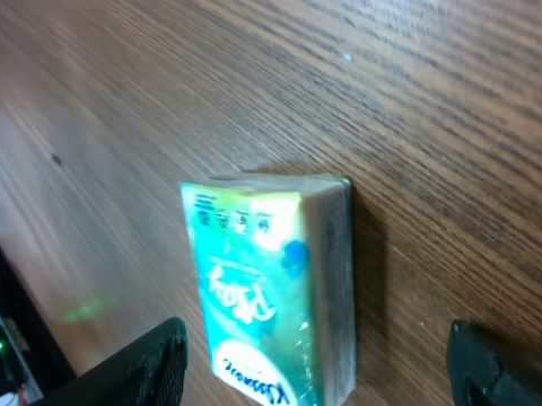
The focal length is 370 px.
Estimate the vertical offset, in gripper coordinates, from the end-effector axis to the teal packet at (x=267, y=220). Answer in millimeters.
26 millimeters up
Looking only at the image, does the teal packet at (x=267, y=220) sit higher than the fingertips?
yes
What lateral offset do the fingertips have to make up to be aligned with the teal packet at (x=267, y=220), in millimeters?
13 millimeters to the left
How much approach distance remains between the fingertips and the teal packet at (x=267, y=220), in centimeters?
1.4 centimeters
